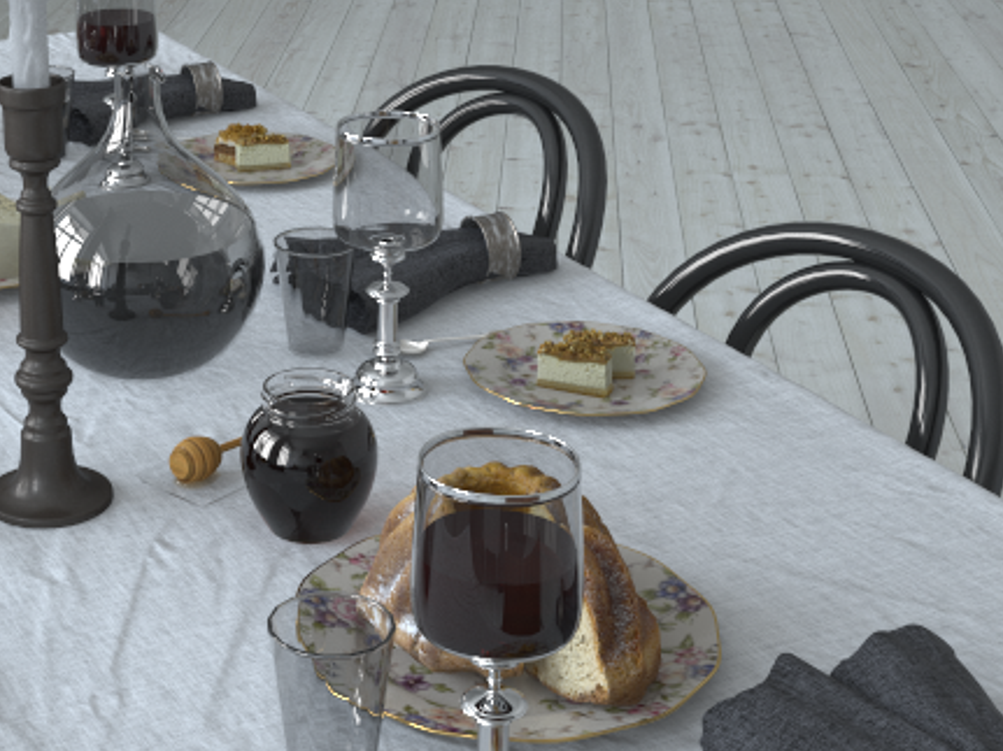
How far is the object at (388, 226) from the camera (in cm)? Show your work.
Edge pixels: (387, 111), (387, 402)
Real size ≈ 22.1 cm
Apparent size = 402 - 111 = 291 px
Focal length ≈ 2060 px
Depth = focal length · real size / apparent size = 2060 · 22.1 / 291 = 156.4 cm
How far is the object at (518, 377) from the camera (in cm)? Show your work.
Edge pixels: (464, 360), (704, 377)
Real size ≈ 18.7 cm
Apparent size = √((704 - 464)² + (377 - 360)²) = 241 px
Depth = focal length · real size / apparent size = 2060 · 18.7 / 241 = 159.8 cm
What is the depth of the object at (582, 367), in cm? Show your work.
Edge pixels: (537, 364), (613, 364)
Real size ≈ 5.8 cm
Apparent size = 613 - 537 = 76 px
Depth = focal length · real size / apparent size = 2060 · 5.8 / 76 = 157.2 cm
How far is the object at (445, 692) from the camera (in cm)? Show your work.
Edge pixels: (300, 588), (710, 604)
Real size ≈ 24.4 cm
Apparent size = √((710 - 300)² + (604 - 588)²) = 410 px
Depth = focal length · real size / apparent size = 2060 · 24.4 / 410 = 122.6 cm
